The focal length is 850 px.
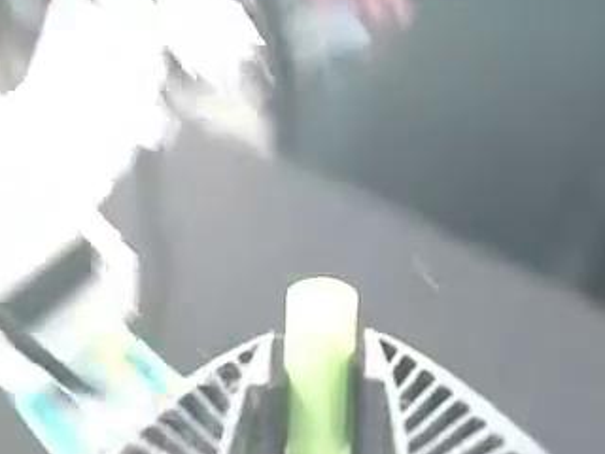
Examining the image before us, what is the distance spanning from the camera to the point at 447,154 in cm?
81.8

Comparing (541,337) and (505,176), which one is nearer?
(541,337)

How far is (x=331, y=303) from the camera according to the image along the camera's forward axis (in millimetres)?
126

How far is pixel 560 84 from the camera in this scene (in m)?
0.748

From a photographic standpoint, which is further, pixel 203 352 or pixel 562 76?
pixel 562 76

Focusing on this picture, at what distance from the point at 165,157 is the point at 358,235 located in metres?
0.163

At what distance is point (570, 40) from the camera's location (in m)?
0.729

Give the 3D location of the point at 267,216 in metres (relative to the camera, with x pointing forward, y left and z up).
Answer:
(0.592, 0.024, 0.007)

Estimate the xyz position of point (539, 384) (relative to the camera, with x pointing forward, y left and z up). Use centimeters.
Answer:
(47.9, -13.6, -9.1)

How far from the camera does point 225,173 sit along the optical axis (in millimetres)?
629

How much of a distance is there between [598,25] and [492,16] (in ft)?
0.309

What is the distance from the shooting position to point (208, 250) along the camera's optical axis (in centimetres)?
56.1

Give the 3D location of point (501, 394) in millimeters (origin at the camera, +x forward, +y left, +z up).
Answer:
(473, -112, -94)

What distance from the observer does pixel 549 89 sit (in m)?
0.753

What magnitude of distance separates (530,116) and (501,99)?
0.101ft

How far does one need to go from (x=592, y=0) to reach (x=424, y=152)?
0.214 metres

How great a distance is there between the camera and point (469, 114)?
2.597 ft

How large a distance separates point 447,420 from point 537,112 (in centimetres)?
70.3

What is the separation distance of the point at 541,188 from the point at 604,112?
0.306 ft

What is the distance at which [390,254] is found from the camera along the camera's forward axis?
22.25 inches

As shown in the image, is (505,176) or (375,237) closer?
(375,237)
